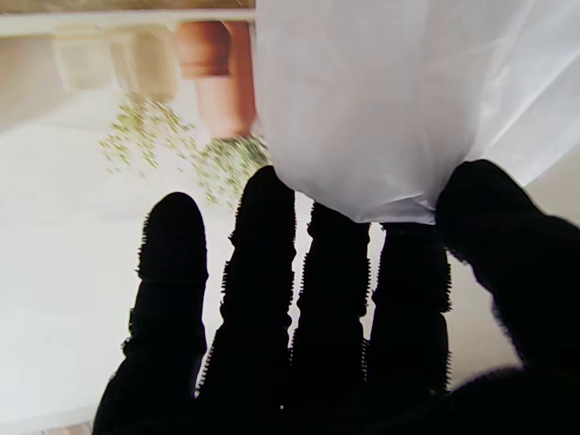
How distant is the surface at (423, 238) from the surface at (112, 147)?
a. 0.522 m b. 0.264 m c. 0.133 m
a. 0.522 m
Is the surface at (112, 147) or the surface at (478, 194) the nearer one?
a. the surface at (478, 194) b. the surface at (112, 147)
a. the surface at (478, 194)
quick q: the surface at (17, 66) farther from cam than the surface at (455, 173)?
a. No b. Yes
b. Yes
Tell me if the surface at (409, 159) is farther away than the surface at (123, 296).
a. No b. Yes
a. No
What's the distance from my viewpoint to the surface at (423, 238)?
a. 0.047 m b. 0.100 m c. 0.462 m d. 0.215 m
b. 0.100 m
